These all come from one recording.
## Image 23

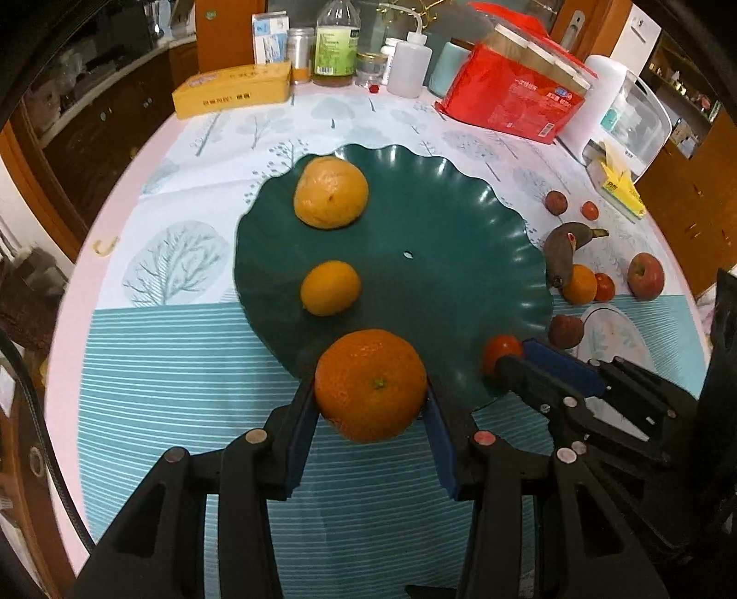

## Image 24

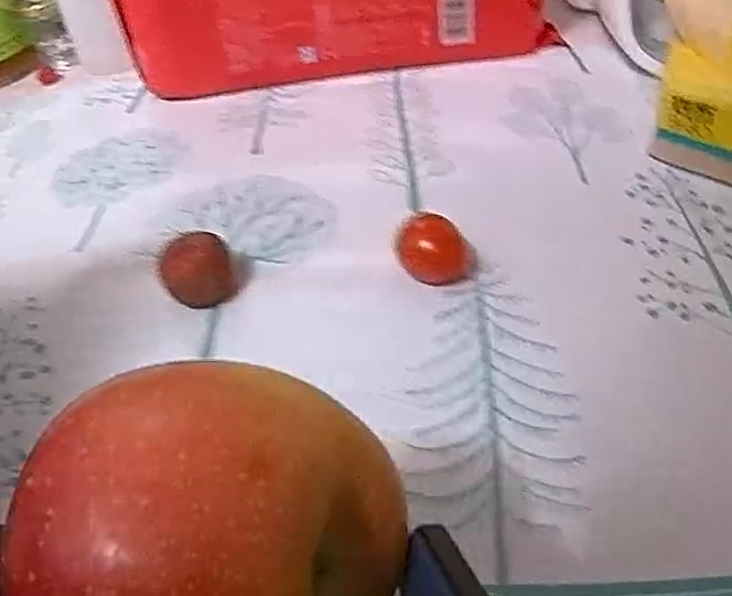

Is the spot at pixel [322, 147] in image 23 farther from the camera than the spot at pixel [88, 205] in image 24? no
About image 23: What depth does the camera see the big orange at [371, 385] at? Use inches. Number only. 3.8
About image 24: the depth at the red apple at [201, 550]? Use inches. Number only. 3.3
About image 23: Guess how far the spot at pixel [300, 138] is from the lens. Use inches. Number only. 10.8
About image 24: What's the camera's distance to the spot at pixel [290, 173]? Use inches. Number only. 13.9
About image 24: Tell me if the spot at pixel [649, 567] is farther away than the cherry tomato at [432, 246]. no
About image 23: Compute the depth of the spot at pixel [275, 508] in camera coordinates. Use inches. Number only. 5.0
